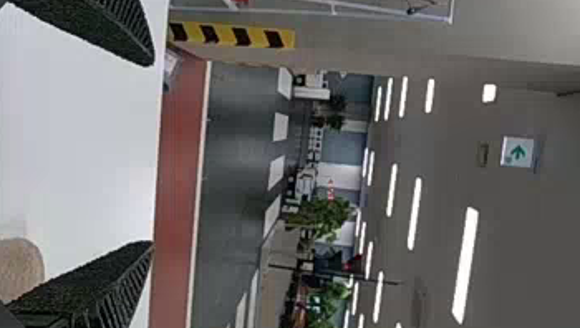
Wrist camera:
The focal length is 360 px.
Q: distance between the spot at <383, 68> and the spot at <560, 0>? Report lengths in metres.
=> Approx. 1.01 m
In this image, which is closer: the spot at <560, 0> or the spot at <145, 118>?
=> The spot at <145, 118>
The spot at <383, 68> is less than 3.3 m from camera, true? Reply YES or NO.
=> YES
